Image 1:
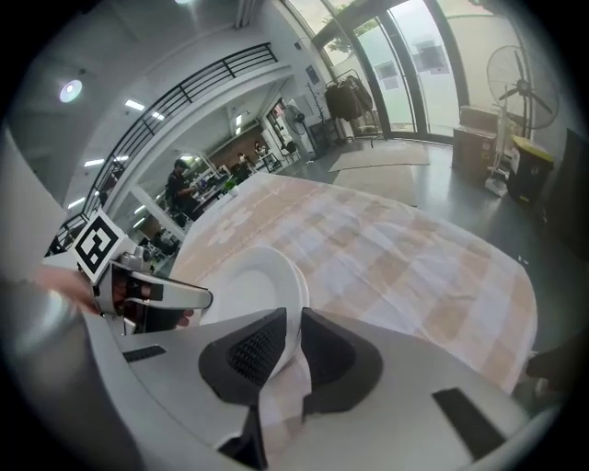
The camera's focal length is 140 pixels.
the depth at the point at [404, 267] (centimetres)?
Around 11.5 centimetres.

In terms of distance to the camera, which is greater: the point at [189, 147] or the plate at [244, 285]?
The point at [189, 147].

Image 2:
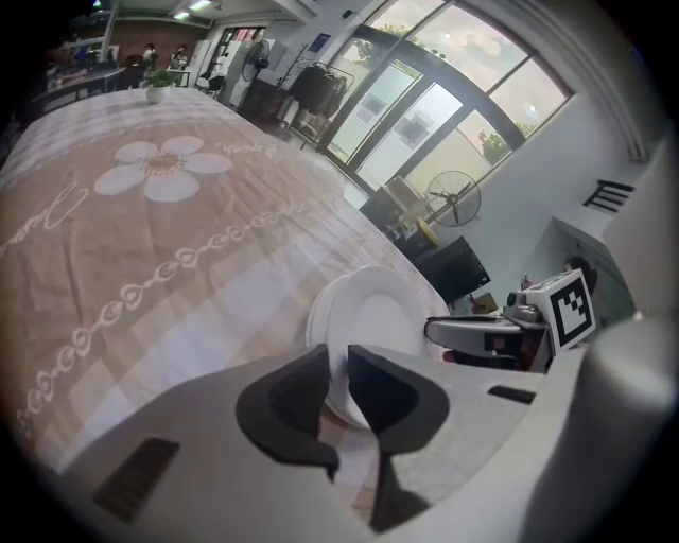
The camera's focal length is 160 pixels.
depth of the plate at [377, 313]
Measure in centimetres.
Around 14.4 centimetres.

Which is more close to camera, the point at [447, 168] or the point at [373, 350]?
The point at [373, 350].

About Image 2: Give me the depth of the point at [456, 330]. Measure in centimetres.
Around 12.9 centimetres.

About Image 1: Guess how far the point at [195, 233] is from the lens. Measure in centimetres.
Around 58.6 centimetres.

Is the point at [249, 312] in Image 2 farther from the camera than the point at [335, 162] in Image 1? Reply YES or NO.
NO.

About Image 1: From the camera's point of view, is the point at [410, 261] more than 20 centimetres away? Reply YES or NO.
NO.

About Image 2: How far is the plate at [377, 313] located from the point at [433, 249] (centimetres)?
Around 229.2 centimetres.

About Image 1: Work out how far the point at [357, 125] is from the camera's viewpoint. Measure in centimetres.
Around 267.9 centimetres.

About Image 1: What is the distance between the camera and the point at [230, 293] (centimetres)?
Around 15.1 centimetres.

